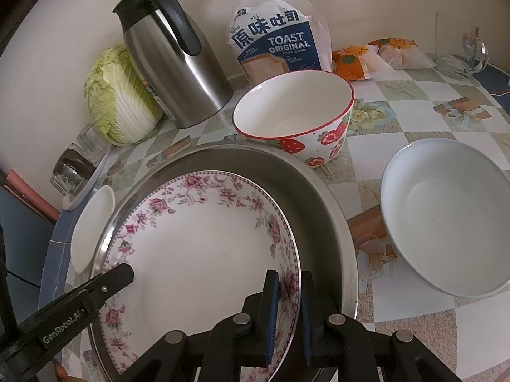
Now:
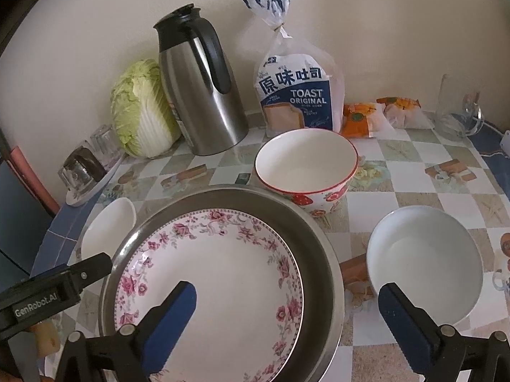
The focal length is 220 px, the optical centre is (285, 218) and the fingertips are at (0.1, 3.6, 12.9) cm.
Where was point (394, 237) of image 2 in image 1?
[413, 179]
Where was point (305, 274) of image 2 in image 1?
[301, 236]
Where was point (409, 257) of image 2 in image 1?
[433, 203]
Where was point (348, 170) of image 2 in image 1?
[344, 105]
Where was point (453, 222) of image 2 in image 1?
[481, 156]
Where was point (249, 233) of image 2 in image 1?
[231, 194]
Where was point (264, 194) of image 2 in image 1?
[244, 146]
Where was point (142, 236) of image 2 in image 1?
[120, 221]
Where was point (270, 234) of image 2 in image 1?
[253, 190]
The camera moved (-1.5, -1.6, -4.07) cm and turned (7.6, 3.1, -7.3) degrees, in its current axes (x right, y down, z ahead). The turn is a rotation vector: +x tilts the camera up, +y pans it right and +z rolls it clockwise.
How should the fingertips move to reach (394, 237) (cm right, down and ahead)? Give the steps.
Match in image 1: (413, 179)
Lens distortion: too large to triangulate
Estimated depth: about 18.7 cm
Right of the camera: about 10.2 cm
Down from the camera: about 1.8 cm
Offset = (right, down, depth) - fingertips = (10.2, 1.8, 18.7) - (0.1, 3.6, 12.9) = (10.1, -1.8, 5.8) cm
Between the fingers? no
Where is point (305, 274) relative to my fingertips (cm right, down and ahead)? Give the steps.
Match in image 1: (301, 236)
Lens distortion: small
Without the rotation = (301, 236) rotated by (-7.6, -3.1, 7.3) degrees = (285, 267)
Disparity in x = 285 - 305 = -20 px
Pixels from centre = 285 - 285 = 0 px
Depth = (focal length * move right - pixels from centre * move ahead) / disparity = (220 * (-1.5) - 0 * (-4.07)) / (-20) = (-330 - 0) / (-20) = -330 / (-20) = 16.5 cm
Right of the camera = (x - centre x) * depth / focal length = (305 - 285) * 16.5 / 220 = 1.5 cm
Down from the camera = (y - centre y) * depth / focal length = (274 - 218) * 16.5 / 220 = 4.2 cm
Offset = (right, down, depth) - fingertips = (1.5, 4.2, 16.5) - (0.1, 3.6, 12.9) = (1.4, 0.6, 3.6) cm
Between the fingers? no
